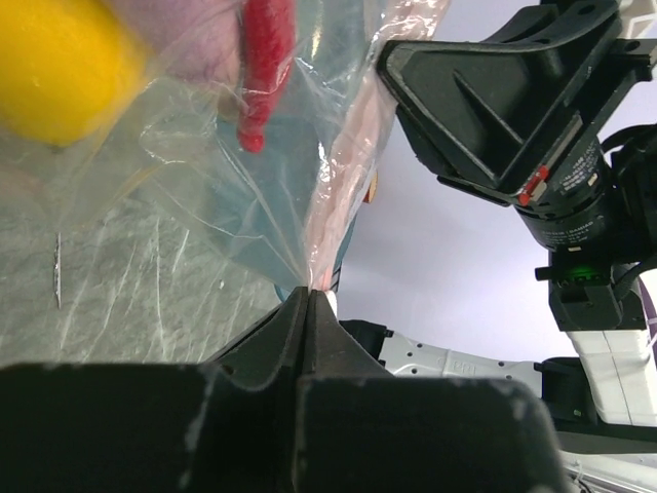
lens-to-red chili distance (metres) = 0.12
the red chili L/R of the jaws = left
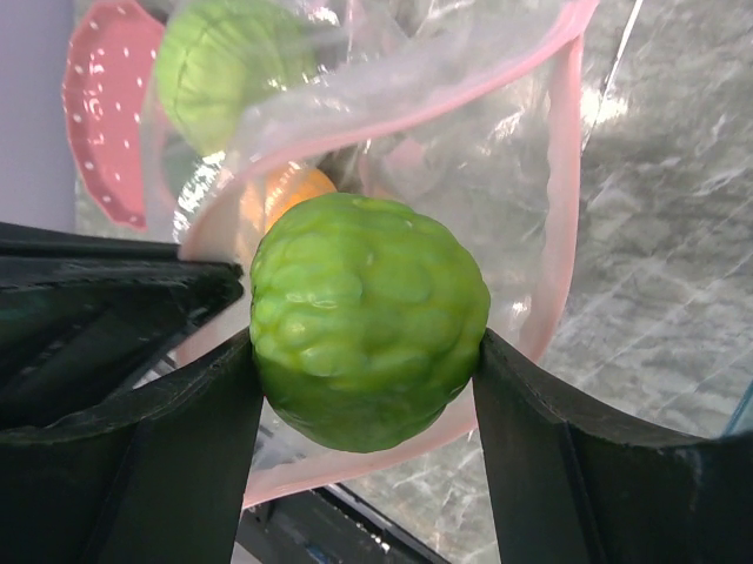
lens-to-bag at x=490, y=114 distance (metres) = 0.27
the bag L/R of the jaws = right
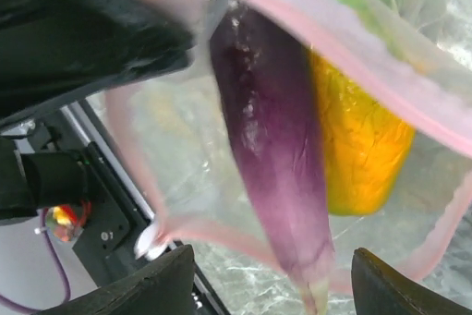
lens-to-purple eggplant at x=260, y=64 distance (metres) = 0.14
